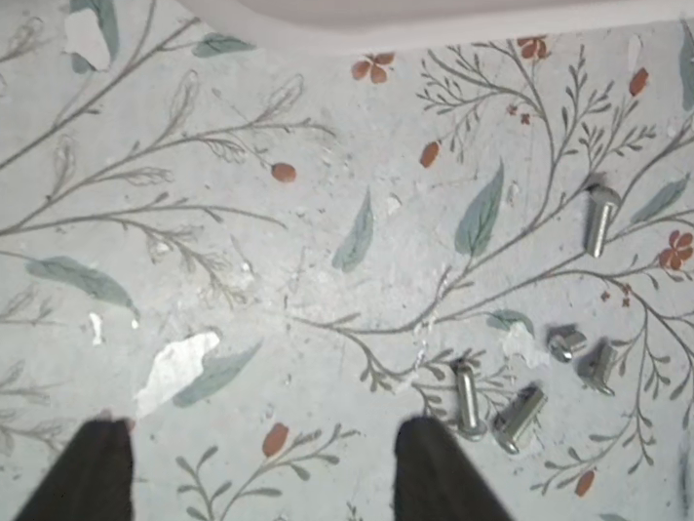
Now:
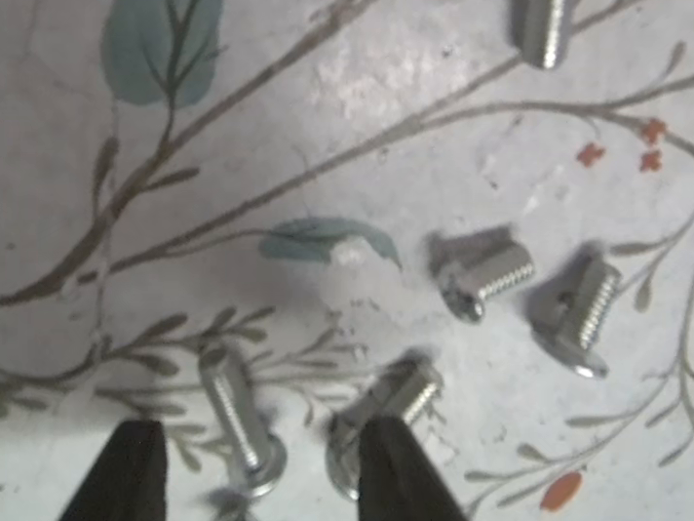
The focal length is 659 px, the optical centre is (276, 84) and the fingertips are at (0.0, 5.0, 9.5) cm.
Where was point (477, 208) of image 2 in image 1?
[564, 314]
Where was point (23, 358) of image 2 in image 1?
[391, 361]
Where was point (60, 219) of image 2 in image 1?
[423, 297]
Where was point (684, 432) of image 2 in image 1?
[638, 453]
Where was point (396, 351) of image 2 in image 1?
[526, 382]
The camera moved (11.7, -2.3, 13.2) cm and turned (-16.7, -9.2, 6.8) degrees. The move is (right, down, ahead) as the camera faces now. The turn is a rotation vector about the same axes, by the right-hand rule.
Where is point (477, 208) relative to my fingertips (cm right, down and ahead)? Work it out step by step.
Same point in image 1: (564, 314)
Lens distortion: small
Corrected for the turn = (564, 314) rotated by (16.7, 9.2, -6.8) degrees = (697, 82)
Shift in x = 697 - 477 = 220 px
Pixels from centre = 697 - 276 = 421 px
Depth = (focal length * move right - pixels from centre * move ahead) / shift = (659 * 11.7 - 421 * 13.2) / 220 = (7710.3 - 5557.2) / 220 = 2153.1 / 220 = 9.8 cm
Right of the camera = (x - centre x) * depth / focal length = (477 - 276) * 9.8 / 659 = 3.0 cm
Down from the camera = (y - centre y) * depth / focal length = (208 - 84) * 9.8 / 659 = 1.8 cm
Offset = (right, down, depth) - fingertips = (3.0, 1.8, 9.8) - (0.0, 5.0, 9.5) = (3.0, -3.2, 0.3) cm
Is that point where the fingertips would close? no
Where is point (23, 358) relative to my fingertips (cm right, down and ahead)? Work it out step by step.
Same point in image 1: (391, 361)
Lens distortion: small
Corrected for the turn = (391, 361) rotated by (16.7, 9.2, -6.8) degrees = (512, 141)
Shift in x = 512 - 23 = 489 px
Pixels from centre = 512 - 276 = 236 px
Depth = (focal length * move right - pixels from centre * move ahead) / shift = (659 * 11.7 - 236 * 13.2) / 489 = (7710.3 - 3115.2) / 489 = 4595.1 / 489 = 9.4 cm
Right of the camera ≈ -3.6 cm
Down from the camera ≈ 3.7 cm
Offset = (right, down, depth) - fingertips = (-3.6, 3.7, 9.4) - (0.0, 5.0, 9.5) = (-3.6, -1.3, -0.1) cm
Is that point where the fingertips would close? maybe
